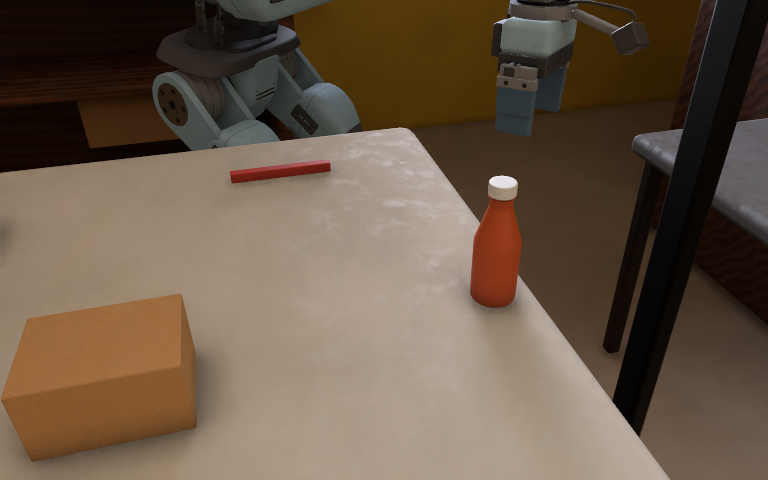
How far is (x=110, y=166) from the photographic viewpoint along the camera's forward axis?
118.4cm

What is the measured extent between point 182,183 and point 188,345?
504mm

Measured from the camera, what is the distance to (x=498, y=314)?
80.1 cm

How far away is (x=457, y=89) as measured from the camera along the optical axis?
3194mm

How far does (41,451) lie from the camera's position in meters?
0.615

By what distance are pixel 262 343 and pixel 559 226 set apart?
1.861 m

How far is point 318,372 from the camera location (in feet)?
2.358

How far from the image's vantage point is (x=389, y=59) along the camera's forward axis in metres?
3.023

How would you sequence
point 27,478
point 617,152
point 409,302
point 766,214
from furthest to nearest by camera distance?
point 617,152
point 766,214
point 409,302
point 27,478

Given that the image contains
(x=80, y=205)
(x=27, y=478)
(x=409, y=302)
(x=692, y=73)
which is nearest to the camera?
(x=27, y=478)

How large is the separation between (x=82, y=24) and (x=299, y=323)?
209.8 centimetres

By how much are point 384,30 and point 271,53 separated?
4.895ft

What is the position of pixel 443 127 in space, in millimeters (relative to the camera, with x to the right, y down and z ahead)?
(310, -587, 3258)

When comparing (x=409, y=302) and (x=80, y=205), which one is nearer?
(x=409, y=302)

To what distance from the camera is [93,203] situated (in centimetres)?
106.4

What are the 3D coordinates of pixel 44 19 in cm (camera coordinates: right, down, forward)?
(-126.4, -82.1, 232.7)

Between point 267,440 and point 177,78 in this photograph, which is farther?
point 177,78

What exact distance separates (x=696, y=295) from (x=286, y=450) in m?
1.808

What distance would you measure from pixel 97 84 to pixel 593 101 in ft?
8.212

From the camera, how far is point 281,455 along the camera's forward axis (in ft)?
2.043

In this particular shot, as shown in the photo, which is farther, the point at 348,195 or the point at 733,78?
the point at 348,195

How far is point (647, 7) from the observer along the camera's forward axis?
3.214m

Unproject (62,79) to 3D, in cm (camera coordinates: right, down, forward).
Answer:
(-112.7, -56.3, 219.0)
